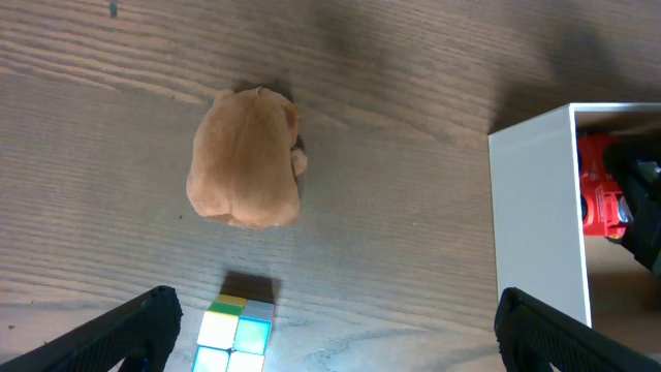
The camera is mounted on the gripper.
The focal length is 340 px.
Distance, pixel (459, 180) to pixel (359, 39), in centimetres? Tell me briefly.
About 17.0 cm, straight-line.
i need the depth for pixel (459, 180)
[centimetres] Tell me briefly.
Close to 33.3 cm.
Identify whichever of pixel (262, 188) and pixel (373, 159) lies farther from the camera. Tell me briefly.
My answer is pixel (373, 159).
